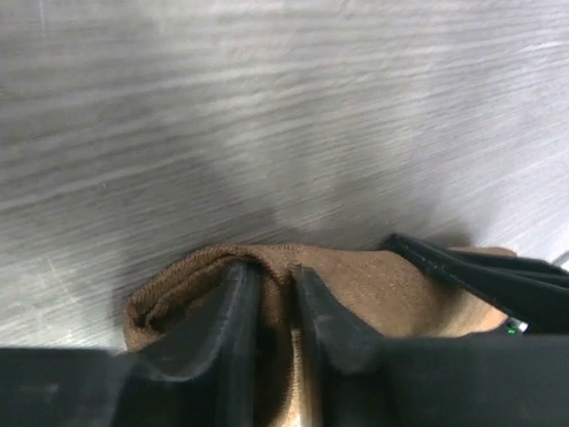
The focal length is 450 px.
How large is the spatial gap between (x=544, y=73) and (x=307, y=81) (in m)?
0.162

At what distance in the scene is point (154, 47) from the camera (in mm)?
97

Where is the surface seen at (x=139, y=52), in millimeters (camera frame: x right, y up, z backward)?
(-31, 34, -96)

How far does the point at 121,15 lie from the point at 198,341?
0.065 meters

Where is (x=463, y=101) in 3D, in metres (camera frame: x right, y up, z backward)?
(0.077, 0.048, -0.193)

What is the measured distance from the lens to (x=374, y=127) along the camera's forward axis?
163mm

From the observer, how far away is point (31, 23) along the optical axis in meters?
0.081

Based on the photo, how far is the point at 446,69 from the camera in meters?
0.171

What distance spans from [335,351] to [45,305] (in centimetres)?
8.4

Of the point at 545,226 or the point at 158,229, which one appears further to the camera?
the point at 545,226

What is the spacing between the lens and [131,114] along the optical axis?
0.338 feet

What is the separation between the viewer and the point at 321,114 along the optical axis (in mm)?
143

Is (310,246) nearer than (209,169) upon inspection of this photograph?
No

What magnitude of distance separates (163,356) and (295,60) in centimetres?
8.6

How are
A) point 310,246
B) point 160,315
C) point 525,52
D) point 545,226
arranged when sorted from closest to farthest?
point 160,315 → point 310,246 → point 525,52 → point 545,226

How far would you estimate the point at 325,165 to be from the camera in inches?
6.25

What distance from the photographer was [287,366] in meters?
0.142

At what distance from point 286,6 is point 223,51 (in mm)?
20

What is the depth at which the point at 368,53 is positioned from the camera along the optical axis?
0.459 ft

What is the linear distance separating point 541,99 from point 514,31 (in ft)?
0.248

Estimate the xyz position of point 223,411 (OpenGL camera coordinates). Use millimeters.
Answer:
(-8, -27, -61)

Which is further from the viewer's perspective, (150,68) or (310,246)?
(310,246)

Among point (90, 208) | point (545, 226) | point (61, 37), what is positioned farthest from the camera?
point (545, 226)
